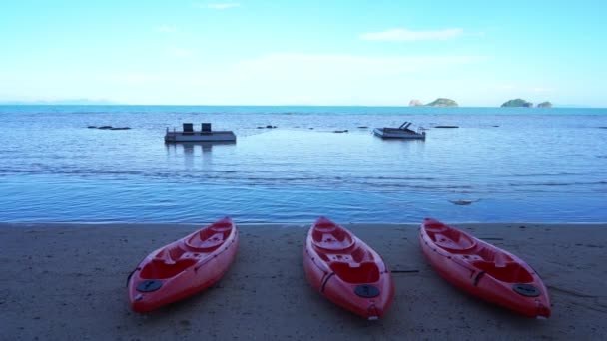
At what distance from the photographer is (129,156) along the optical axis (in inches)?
945

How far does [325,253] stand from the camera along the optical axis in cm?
639

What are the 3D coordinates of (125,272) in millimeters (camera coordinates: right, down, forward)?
(-3088, 1773, 6566)

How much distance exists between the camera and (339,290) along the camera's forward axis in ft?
16.9

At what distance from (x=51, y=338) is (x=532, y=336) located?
19.8 feet

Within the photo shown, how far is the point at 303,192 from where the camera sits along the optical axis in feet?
45.0

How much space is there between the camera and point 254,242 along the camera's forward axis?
8.13 m

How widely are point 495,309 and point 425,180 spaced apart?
11.4m

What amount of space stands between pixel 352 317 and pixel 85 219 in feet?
26.9

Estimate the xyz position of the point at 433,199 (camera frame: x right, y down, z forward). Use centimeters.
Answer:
(440, 99, 1280)

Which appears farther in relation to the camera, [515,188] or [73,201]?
[515,188]

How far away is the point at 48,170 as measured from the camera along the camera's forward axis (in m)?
18.0

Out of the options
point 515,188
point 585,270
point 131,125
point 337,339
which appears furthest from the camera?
point 131,125

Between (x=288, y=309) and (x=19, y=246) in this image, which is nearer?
(x=288, y=309)

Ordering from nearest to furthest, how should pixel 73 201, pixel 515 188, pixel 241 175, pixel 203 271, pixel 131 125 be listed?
pixel 203 271 → pixel 73 201 → pixel 515 188 → pixel 241 175 → pixel 131 125

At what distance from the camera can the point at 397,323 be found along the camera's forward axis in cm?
511

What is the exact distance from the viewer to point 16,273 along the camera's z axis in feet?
21.2

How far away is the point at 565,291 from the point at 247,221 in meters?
7.11

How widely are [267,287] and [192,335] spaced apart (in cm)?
156

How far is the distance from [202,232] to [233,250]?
1003 millimetres

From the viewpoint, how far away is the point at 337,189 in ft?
47.0

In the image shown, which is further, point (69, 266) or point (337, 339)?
point (69, 266)

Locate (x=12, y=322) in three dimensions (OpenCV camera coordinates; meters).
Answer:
(-3.86, 2.02, 5.03)
